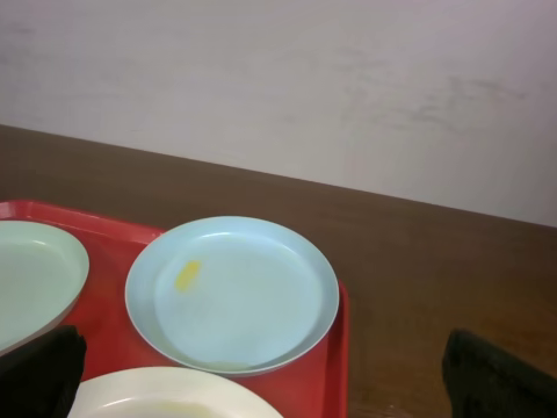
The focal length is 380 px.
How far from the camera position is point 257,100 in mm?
585

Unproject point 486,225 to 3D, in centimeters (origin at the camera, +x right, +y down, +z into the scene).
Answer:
(31.1, 2.5, 57.5)

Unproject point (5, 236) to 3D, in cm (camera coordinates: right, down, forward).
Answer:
(-28.1, 2.8, 37.1)

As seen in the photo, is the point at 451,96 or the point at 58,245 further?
the point at 451,96

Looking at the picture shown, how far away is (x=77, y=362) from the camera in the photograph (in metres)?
0.09

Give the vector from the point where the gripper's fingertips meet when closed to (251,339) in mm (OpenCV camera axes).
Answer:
(-18, 73, 215)

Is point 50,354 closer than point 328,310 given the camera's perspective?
Yes

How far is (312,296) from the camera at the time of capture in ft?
1.16

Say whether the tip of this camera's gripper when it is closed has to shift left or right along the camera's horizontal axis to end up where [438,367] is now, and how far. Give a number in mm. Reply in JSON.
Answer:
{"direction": "right", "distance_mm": 138}

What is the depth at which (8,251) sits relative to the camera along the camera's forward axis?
36.2 cm

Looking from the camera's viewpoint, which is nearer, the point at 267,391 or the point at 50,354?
the point at 50,354

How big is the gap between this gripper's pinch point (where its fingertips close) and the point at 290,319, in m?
0.24

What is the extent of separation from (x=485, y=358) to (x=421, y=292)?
353 millimetres

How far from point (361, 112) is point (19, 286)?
0.48 metres

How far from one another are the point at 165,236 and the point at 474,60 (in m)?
0.47

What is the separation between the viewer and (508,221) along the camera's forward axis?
598mm

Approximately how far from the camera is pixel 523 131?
0.55 m

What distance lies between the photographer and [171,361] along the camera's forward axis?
11.16 inches

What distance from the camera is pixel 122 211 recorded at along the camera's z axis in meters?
0.47

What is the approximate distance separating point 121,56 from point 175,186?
235mm

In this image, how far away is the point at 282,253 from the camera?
0.40 m

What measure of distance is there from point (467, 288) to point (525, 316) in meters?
0.06

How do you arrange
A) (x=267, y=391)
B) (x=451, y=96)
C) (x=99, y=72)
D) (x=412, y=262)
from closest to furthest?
(x=267, y=391), (x=412, y=262), (x=451, y=96), (x=99, y=72)

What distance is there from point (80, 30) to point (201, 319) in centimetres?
51.8

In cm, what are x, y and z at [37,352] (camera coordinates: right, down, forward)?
(-5.0, 3.0, 7.5)

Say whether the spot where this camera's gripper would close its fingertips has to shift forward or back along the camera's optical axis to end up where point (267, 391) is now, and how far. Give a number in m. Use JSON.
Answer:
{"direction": "forward", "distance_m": 0.177}

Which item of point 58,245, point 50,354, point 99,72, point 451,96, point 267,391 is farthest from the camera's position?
point 99,72
